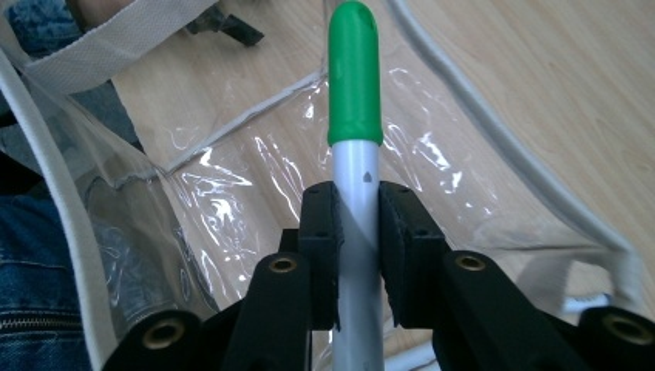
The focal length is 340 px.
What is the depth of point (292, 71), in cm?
35.8
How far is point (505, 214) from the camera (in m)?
0.32
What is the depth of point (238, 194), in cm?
32.4
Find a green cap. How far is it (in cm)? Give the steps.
Position in the image: (352, 65)
Edges: (329, 73), (379, 73)
Apparent size = 379 - 329 = 50 px
True size ≈ 1.8 cm
Depth = focal length * true size / apparent size = 340 * 1.8 / 50 = 12.2 cm
